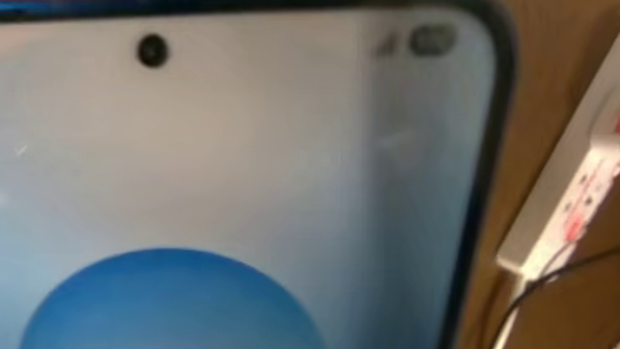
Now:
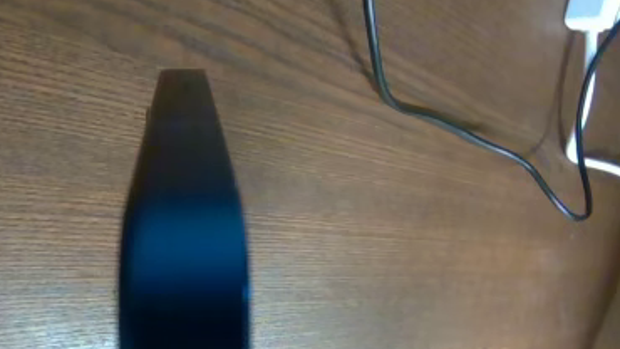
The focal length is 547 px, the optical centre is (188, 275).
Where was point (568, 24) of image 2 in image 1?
[500, 262]
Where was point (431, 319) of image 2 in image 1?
out of view
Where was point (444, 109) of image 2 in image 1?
hidden
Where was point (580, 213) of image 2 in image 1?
out of view
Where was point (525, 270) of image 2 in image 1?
out of view
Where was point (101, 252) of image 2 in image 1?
out of view
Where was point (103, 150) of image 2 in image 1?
out of view
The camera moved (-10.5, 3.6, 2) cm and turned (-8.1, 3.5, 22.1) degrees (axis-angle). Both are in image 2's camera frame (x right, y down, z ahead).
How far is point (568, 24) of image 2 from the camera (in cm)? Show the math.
Same point in image 1: (500, 262)
Lens distortion: small
Corrected for the turn = (500, 262) rotated by (8.1, -3.5, -22.1) degrees = (424, 77)
Shift in x = 424 - 568 = -144 px
Pixels from centre = 424 - 188 = 236 px
Depth = (focal length * move right - pixels from centre * move ahead) / shift = (547 * (-10.5) - 236 * 2) / (-144) = (-5743.5 - 472) / (-144) = -6215.5 / (-144) = 43.2 cm
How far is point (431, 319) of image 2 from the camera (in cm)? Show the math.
Same point in image 1: out of view, so can't triangulate
Depth ~ 43.2 cm
